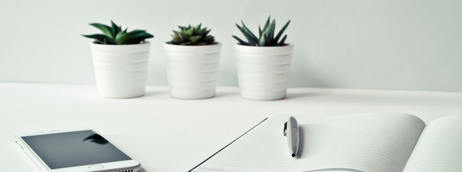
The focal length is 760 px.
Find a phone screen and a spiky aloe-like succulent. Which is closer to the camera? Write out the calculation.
Phone screen: at (74, 149), depth ≈ 70.4 cm
Spiky aloe-like succulent: at (118, 35), depth ≈ 95.2 cm
Compare the depths: 70.4 < 95.2
Closer: phone screen
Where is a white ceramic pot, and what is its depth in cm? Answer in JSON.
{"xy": [120, 69], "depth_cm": 95.2}
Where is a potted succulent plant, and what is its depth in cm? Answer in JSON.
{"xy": [263, 62], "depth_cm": 94.4}
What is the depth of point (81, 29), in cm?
107.0
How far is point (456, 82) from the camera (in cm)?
101.7
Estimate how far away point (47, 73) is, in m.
1.085
